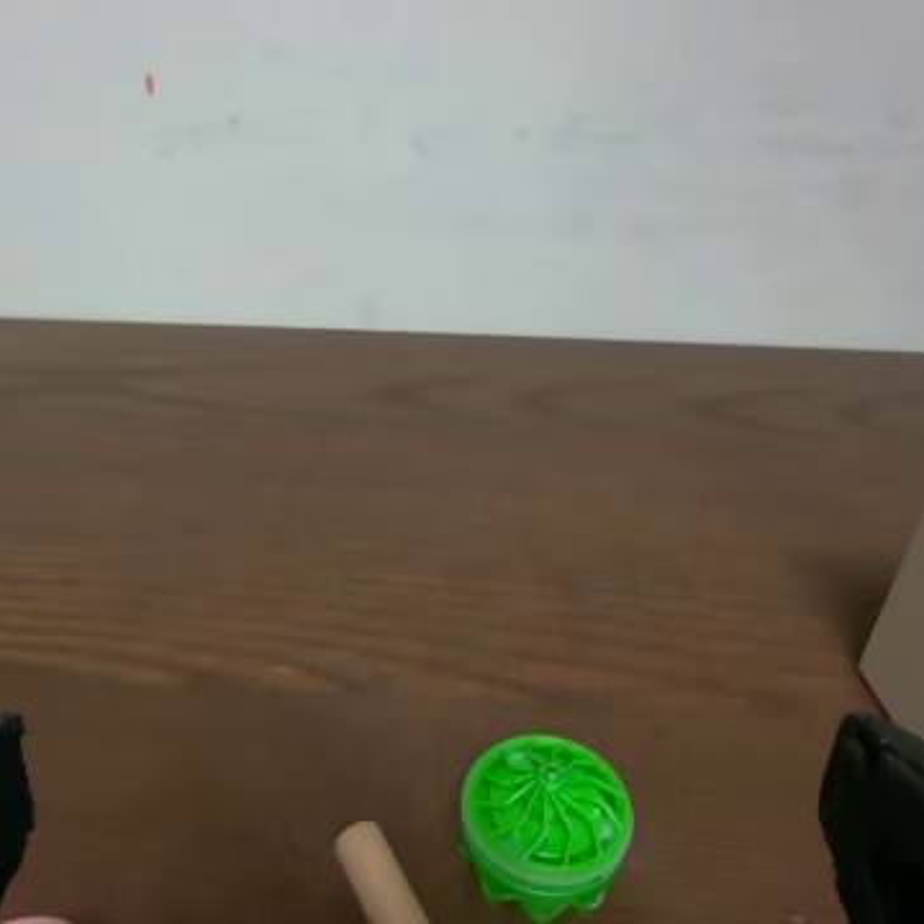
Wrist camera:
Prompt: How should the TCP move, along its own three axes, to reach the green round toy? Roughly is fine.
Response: Right 4 centimeters, down 13 centimeters, forward 10 centimeters

